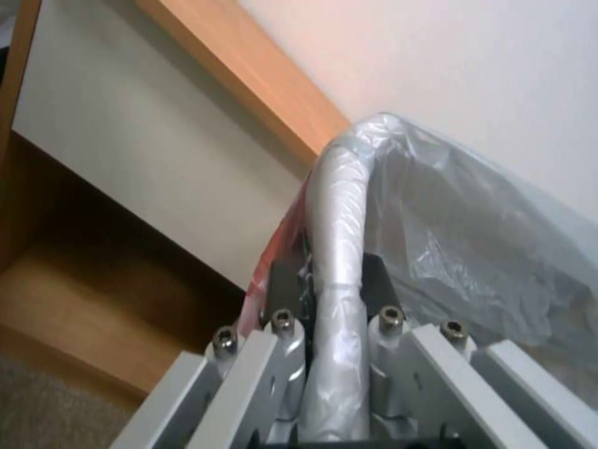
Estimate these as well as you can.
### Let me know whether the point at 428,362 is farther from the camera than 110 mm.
Nope

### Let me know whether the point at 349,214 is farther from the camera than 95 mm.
Yep

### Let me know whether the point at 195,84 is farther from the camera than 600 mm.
Nope

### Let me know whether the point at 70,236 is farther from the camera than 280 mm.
Yep

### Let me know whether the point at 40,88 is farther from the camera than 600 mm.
Nope

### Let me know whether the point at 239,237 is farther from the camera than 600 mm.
Nope

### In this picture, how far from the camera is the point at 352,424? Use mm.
88 mm

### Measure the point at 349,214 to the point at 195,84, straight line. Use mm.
224 mm

